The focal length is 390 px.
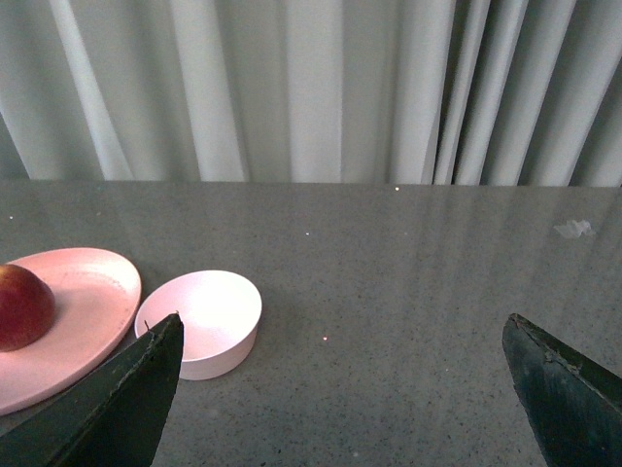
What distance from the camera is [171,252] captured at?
0.538m

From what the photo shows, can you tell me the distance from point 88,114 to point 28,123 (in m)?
0.124

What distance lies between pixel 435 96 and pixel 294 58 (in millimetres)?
227

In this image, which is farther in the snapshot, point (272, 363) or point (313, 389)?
point (272, 363)

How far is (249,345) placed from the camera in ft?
1.220

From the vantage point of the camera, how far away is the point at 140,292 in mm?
436

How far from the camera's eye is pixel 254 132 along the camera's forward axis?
702 mm

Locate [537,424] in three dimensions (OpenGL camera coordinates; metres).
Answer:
(0.051, -0.042, -0.087)

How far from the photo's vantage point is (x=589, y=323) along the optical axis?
42.4cm

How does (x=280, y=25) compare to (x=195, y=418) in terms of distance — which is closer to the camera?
(x=195, y=418)

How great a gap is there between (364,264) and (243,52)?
0.395 meters

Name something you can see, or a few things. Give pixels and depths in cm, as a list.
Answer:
- pale curtain (322, 89): 62.1 cm

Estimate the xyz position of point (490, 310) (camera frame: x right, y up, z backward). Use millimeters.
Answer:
(205, -83, -441)

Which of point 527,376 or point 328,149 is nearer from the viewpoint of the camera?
point 527,376

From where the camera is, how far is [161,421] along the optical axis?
89 millimetres

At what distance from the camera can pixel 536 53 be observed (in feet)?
1.842

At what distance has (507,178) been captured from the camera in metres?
0.683

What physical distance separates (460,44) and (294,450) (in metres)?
0.572
